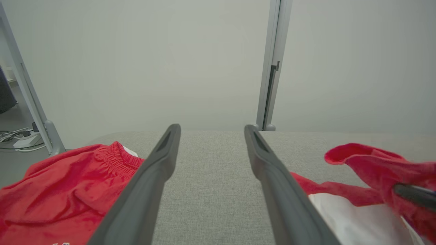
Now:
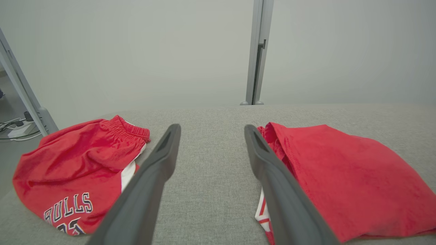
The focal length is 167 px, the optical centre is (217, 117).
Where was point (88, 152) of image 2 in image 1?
[75, 190]
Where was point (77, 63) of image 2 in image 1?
[87, 78]
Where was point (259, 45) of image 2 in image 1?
[272, 66]
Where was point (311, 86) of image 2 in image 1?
[326, 110]
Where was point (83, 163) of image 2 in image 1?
[68, 203]
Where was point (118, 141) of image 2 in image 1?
[112, 174]
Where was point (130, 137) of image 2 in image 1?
[127, 170]
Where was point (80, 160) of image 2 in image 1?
[65, 199]
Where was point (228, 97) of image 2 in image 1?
[237, 119]
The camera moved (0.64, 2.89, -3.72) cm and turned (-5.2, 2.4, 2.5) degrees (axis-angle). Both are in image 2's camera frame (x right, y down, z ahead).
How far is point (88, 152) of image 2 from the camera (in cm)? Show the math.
In image 1: (75, 190)
Lens distortion: too large to triangulate
Depth ≈ 23.2 cm
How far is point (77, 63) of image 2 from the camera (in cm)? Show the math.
In image 1: (87, 78)
Lens distortion: too large to triangulate
Depth ≈ 65.8 cm
